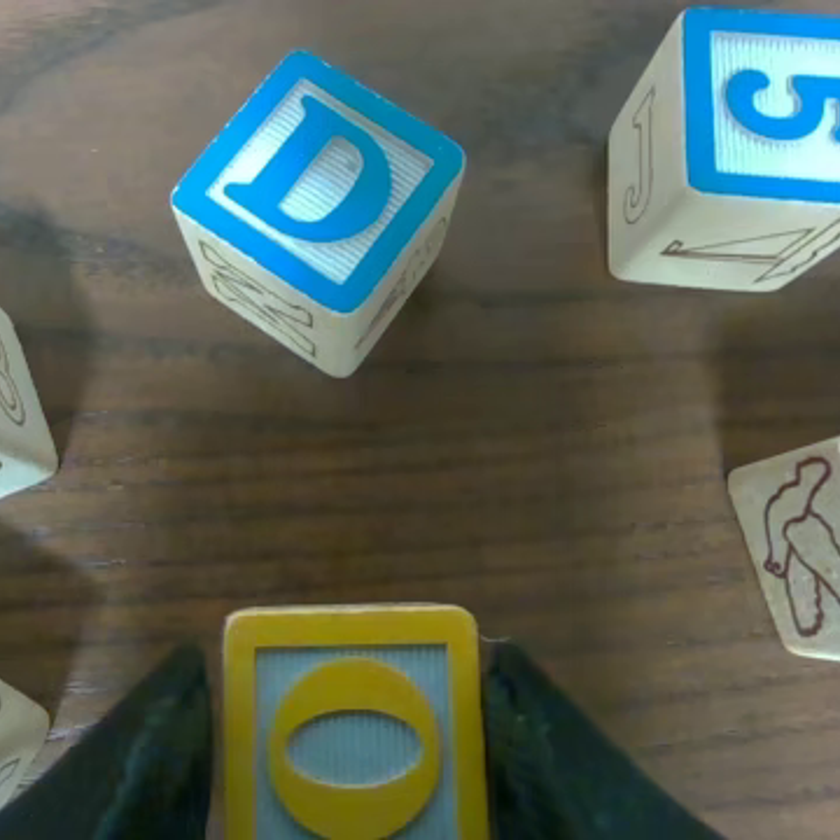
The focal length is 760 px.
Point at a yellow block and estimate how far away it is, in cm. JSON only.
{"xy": [348, 642], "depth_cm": 9.2}
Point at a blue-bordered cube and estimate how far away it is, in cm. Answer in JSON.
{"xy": [754, 176], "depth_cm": 10.4}
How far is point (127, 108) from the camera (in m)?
0.14
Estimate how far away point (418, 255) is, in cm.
11.4
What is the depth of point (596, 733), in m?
0.07
